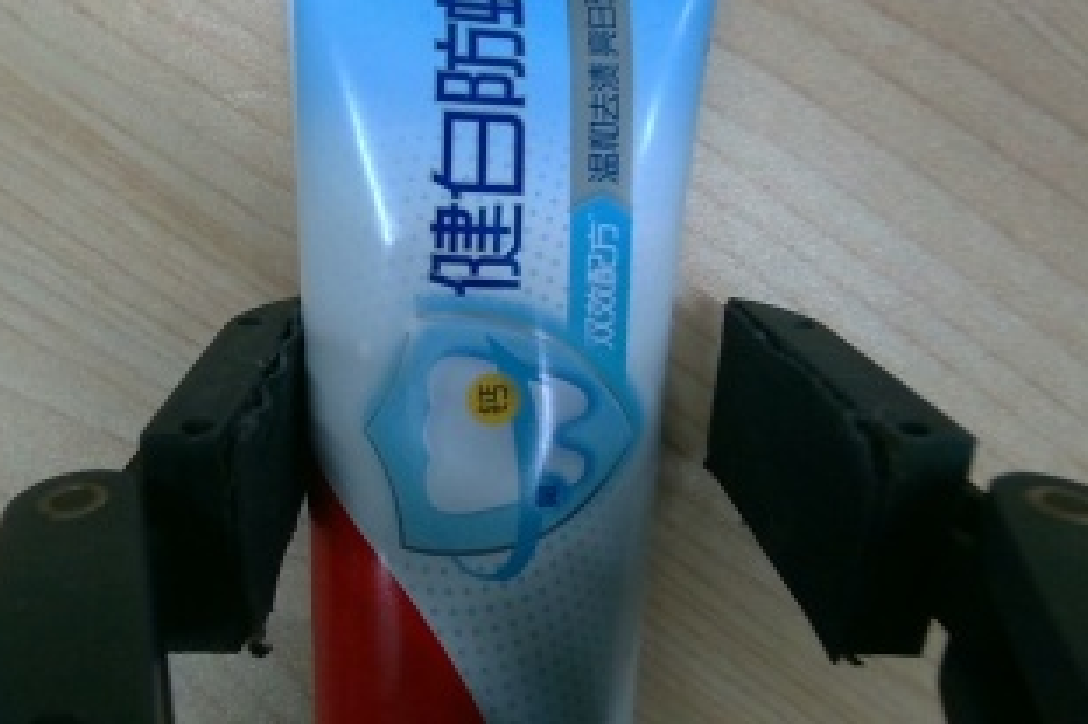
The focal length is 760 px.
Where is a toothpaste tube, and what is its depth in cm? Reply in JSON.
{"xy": [498, 8], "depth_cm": 8.9}
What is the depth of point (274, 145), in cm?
10.4
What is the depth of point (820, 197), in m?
0.106
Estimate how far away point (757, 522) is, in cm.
8.3
